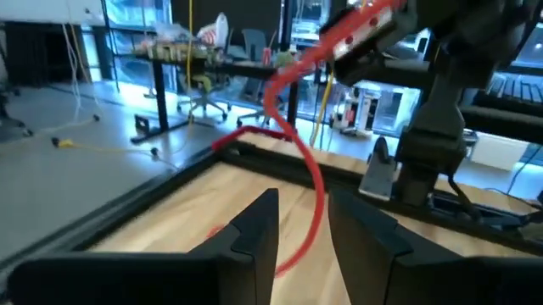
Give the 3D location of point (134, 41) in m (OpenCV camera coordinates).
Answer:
(-1.990, -1.618, 3.884)

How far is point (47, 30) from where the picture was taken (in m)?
3.523

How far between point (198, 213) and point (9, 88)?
4.507 meters

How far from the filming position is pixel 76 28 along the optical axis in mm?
3740

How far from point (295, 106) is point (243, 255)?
6.661 feet

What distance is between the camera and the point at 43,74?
363.9 centimetres

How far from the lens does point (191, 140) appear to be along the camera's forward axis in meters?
2.654

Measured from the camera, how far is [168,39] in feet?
6.971

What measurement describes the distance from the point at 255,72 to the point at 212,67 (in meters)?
0.343

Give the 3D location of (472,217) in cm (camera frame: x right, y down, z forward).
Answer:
(30.3, 9.5, 41.7)

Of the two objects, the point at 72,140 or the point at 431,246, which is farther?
the point at 72,140

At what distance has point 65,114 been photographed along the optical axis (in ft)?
9.891

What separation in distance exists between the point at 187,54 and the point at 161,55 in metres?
0.269

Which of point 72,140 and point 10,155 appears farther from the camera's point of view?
point 72,140

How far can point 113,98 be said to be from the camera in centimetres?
366.3

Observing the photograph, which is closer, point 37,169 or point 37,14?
point 37,169

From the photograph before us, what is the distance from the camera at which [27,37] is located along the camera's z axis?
339.1 cm

